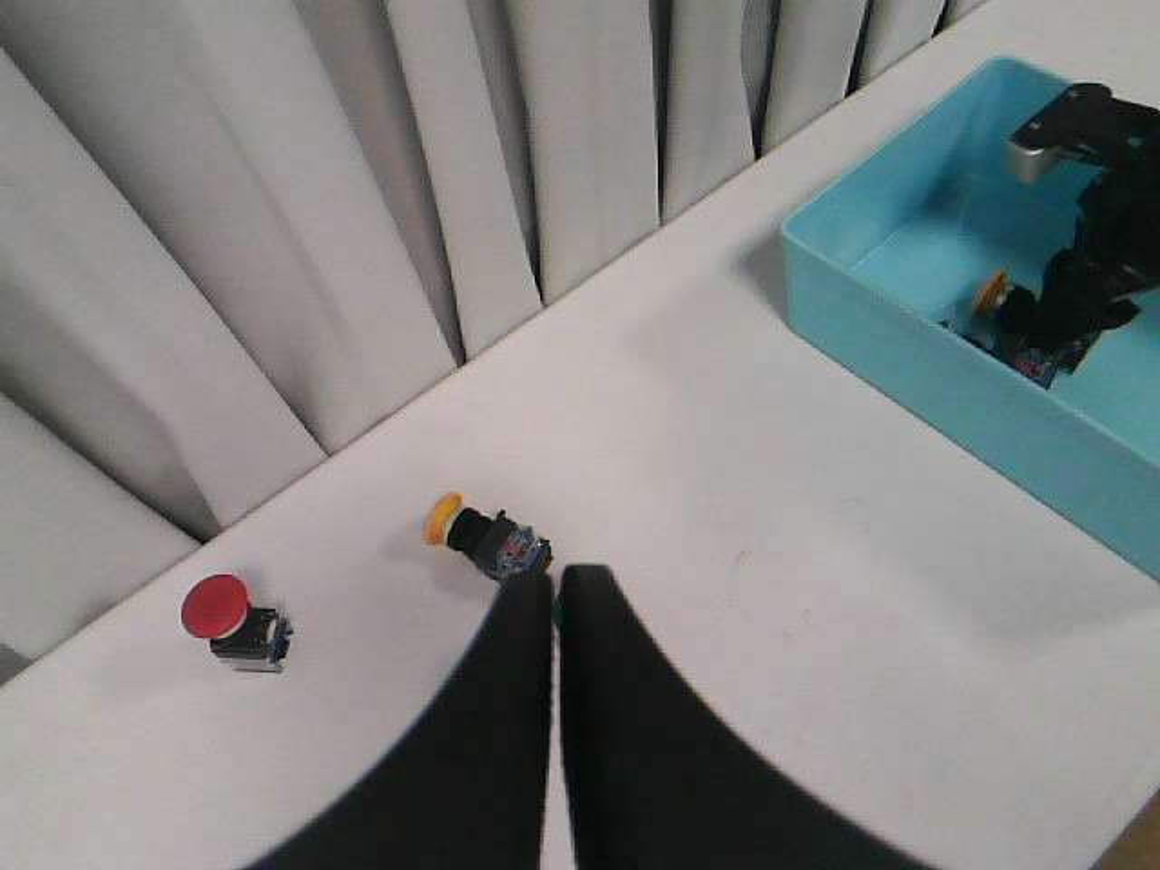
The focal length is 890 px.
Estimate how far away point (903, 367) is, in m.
0.569
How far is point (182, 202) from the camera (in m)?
0.460
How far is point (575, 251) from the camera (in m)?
0.678
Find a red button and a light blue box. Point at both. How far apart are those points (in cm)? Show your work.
Red button: pixel (214, 608), depth ≈ 51.1 cm
Light blue box: pixel (892, 249), depth ≈ 67.4 cm
Difference in the image plane ≈ 50.1 cm
Depth difference = 67.4 - 51.1 = 16.3 cm
Straight-line distance = sqrt(difference in the image plane^2 + depth difference^2) = sqrt(50.1^2 + 16.3^2) = 52.7 cm
